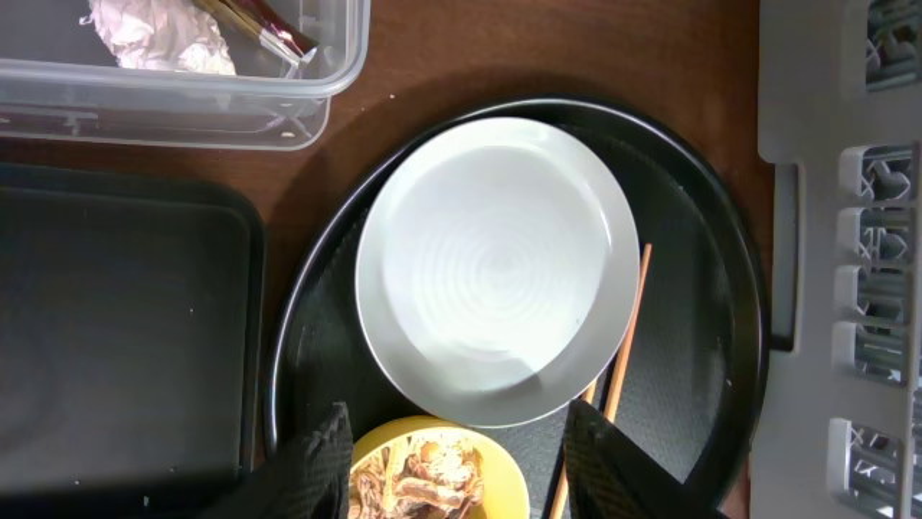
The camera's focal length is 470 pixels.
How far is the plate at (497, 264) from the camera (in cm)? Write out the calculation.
Physical size ≈ 19.0 cm
Opposite edges: (497, 118), (497, 426)
Size in the image = 426 - 118 = 308 px
Depth = focal length · physical size / size in the image = 470 · 19.0 / 308 = 29.0 cm
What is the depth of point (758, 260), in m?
0.357
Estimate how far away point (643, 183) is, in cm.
33.4
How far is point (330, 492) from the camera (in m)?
0.081
